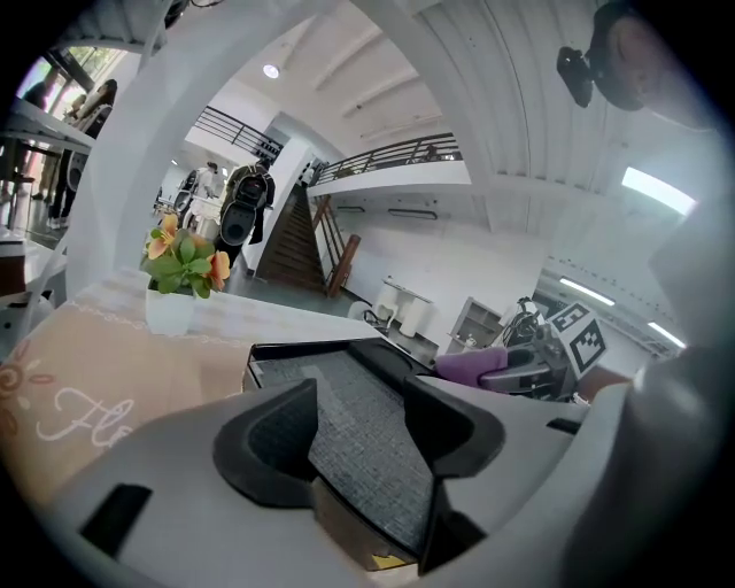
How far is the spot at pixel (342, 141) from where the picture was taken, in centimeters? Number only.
456.2
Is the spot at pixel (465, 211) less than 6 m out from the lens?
yes
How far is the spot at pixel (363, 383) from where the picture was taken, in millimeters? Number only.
196
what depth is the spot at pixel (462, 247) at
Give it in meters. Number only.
2.908
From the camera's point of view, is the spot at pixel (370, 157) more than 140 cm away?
yes
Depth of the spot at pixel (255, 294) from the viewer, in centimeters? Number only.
178.8
